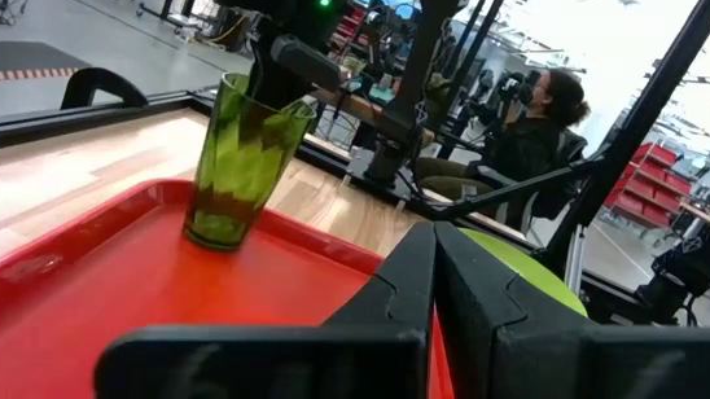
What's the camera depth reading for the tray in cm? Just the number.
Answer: 32.1
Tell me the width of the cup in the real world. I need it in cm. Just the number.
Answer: 7.0
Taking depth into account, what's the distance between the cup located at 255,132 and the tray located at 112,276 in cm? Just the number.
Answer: 15.7
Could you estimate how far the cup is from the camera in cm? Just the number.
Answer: 36.4
